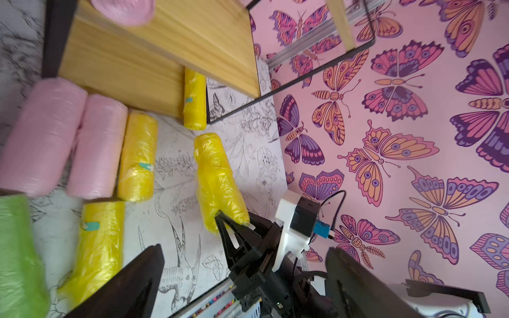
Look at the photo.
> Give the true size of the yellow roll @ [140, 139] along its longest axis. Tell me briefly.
That's around 13.7 cm.
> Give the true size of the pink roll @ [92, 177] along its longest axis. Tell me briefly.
That's around 13.9 cm.
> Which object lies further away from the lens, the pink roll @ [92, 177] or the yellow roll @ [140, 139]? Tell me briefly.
The yellow roll sits farther back.
